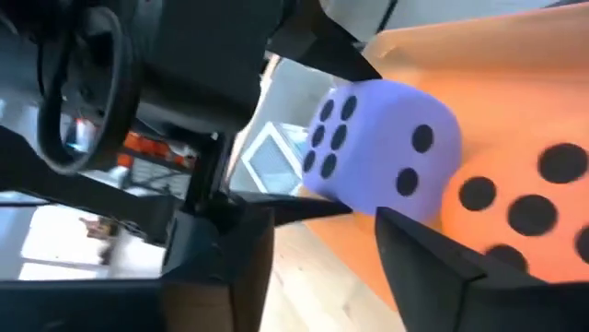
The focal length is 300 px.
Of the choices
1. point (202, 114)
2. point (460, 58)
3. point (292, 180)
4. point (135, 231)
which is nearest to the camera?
point (202, 114)

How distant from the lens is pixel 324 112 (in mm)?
198

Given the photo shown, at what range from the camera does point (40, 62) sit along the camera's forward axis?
11.3 cm

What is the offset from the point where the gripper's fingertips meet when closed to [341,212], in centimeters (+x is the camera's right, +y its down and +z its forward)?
(1.7, 0.8, 6.7)

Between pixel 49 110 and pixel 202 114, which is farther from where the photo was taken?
pixel 49 110

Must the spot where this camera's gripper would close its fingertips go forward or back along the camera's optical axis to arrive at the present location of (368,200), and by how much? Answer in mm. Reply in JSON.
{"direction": "forward", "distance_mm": 58}

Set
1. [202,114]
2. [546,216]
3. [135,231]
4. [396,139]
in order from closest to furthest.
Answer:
[202,114] < [546,216] < [396,139] < [135,231]

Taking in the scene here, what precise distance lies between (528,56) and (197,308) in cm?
23.7

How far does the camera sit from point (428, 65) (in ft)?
0.856

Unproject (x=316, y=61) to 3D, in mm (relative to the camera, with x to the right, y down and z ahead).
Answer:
(13, -64, 181)

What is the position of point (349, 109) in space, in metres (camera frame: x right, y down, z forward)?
(0.032, -0.035, 0.179)

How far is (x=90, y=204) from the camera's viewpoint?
393mm

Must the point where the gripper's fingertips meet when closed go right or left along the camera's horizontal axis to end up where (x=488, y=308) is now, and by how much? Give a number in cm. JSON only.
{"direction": "right", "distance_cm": 2.3}

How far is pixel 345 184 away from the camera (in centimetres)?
16.9

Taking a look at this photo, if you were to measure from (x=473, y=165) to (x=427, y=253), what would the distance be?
0.310 ft

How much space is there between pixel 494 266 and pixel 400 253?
25 millimetres

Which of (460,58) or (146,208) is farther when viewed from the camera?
(146,208)

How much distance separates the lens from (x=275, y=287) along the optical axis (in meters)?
0.387

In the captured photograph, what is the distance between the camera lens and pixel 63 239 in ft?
13.882

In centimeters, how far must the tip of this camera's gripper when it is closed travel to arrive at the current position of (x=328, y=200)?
6.3

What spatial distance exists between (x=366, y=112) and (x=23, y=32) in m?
0.152

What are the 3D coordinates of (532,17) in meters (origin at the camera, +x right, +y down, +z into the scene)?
(0.130, -0.082, 0.162)

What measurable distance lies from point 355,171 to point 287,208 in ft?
0.142

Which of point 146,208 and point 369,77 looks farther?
point 146,208

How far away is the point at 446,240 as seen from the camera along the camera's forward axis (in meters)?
0.077

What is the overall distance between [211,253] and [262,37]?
64 mm

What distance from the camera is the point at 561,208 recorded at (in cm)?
11.2
